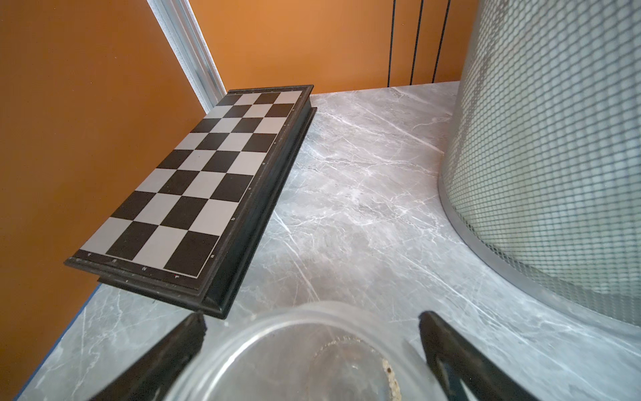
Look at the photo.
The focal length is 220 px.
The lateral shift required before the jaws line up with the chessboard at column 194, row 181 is 133 millimeters left.
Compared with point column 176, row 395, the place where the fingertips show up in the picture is higher.
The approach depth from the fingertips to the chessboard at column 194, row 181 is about 169 millimeters.
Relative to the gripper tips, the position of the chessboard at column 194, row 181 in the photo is higher.
